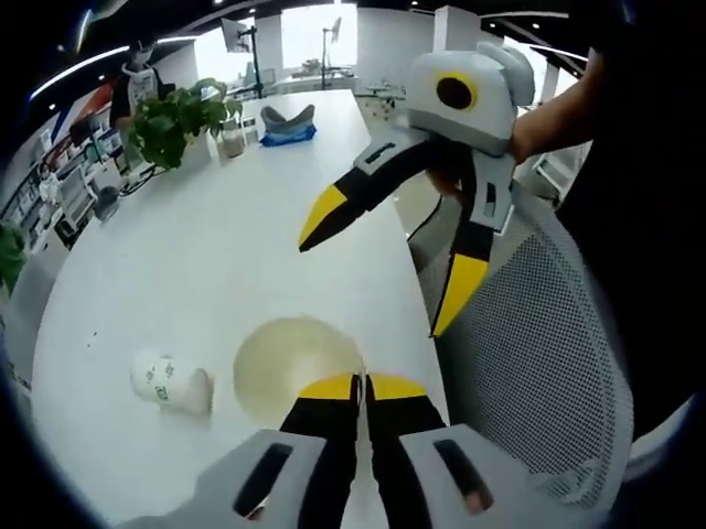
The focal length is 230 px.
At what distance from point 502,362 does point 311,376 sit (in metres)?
0.222

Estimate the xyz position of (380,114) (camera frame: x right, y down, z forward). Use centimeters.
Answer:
(38.0, -262.4, 349.0)

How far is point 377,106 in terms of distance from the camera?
3.862 metres

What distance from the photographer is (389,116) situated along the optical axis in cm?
339.0

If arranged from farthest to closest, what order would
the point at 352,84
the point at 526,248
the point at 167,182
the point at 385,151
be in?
the point at 352,84
the point at 167,182
the point at 526,248
the point at 385,151

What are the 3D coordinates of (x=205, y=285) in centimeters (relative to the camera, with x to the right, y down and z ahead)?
(-23.3, 3.4, 30.2)

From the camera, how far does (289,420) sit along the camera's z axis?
0.064m

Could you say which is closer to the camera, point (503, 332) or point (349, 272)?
point (503, 332)

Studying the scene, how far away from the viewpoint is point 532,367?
179 mm

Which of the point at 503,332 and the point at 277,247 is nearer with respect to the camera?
the point at 503,332

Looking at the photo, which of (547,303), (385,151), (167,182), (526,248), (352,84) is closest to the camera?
(385,151)

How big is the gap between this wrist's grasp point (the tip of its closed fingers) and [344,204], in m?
0.097

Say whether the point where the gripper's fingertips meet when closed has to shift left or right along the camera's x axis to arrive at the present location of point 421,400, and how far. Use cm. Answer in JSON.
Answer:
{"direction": "right", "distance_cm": 2.7}

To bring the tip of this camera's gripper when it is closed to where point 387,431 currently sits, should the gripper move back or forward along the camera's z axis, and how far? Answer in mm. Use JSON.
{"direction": "back", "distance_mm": 66}

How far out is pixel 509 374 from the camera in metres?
0.202

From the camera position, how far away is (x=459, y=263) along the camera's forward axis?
12.1 centimetres

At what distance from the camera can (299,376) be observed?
0.122m

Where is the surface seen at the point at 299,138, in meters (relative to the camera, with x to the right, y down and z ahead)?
(-0.180, -0.383, 0.627)

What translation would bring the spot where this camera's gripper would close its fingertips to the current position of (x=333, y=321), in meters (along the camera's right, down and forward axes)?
(-0.027, 0.019, 0.152)

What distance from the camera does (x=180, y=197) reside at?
46.7 centimetres

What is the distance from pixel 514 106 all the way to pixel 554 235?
0.468ft

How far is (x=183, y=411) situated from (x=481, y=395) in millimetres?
367

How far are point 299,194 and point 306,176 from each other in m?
0.072

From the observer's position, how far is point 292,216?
400mm

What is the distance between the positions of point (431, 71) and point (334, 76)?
342.4cm

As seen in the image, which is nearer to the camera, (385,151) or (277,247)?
(385,151)

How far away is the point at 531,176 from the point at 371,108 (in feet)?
10.727
